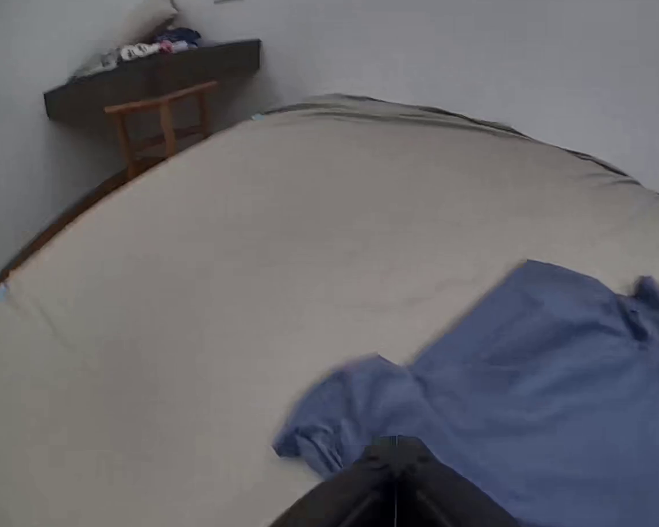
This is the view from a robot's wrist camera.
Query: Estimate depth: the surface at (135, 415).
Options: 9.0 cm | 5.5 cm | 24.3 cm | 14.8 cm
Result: 24.3 cm
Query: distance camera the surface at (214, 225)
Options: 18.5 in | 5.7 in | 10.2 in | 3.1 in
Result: 18.5 in
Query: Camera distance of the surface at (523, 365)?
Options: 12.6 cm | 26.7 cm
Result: 26.7 cm
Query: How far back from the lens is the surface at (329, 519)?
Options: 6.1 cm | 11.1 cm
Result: 6.1 cm
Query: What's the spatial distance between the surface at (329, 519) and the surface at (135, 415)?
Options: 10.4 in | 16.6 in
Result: 10.4 in
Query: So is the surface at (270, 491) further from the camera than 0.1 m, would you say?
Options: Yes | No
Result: Yes
